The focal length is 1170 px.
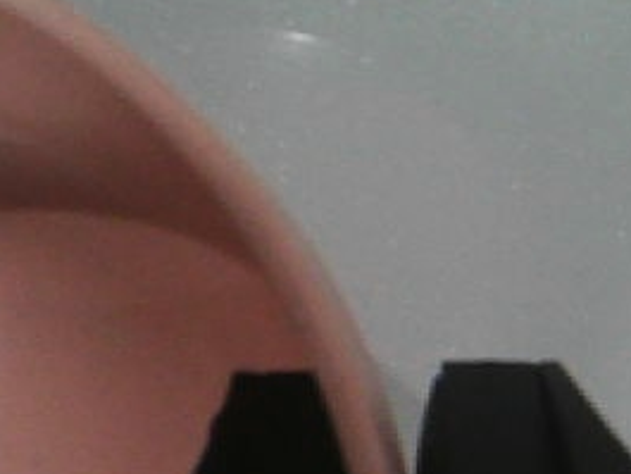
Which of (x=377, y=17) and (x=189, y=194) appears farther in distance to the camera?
(x=377, y=17)

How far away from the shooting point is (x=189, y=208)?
15.4 centimetres

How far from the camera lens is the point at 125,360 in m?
0.156

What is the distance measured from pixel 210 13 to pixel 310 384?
0.089m

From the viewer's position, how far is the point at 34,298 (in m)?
0.157

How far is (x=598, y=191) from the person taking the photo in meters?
0.176

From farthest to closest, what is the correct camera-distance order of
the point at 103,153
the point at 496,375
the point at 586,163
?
the point at 586,163
the point at 103,153
the point at 496,375

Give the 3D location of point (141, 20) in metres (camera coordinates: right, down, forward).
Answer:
(-0.028, -0.035, 0.188)

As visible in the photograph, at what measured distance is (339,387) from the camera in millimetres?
152

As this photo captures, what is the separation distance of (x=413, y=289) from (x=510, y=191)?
0.022m

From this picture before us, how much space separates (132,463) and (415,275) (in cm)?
5.3

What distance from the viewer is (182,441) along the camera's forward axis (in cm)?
15.5

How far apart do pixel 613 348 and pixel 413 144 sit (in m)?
0.043

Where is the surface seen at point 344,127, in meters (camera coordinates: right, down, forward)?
(0.004, -0.017, 0.183)

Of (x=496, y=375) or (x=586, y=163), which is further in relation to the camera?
(x=586, y=163)

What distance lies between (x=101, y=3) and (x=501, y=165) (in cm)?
6.9

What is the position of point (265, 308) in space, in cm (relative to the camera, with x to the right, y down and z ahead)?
(-0.6, 0.9, 15.3)

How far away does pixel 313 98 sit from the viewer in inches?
7.23

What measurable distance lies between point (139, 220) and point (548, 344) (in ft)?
0.218

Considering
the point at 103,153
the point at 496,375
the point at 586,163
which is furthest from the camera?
the point at 586,163

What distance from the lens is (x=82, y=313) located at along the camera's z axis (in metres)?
0.157

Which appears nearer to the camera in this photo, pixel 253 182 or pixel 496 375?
pixel 496 375

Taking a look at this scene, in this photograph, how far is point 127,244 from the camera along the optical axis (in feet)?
0.508
